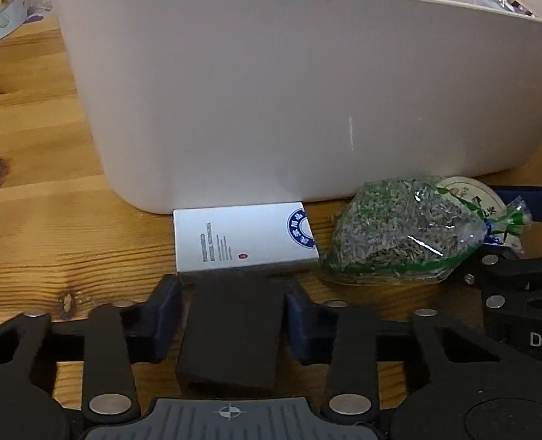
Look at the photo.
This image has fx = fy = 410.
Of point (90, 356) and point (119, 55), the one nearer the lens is point (90, 356).
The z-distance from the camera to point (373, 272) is 0.17 m.
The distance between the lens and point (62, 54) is 0.28 m.
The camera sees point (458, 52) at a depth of 0.13 m.
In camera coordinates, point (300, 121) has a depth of 0.14 m.
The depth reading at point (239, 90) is 0.12 m.
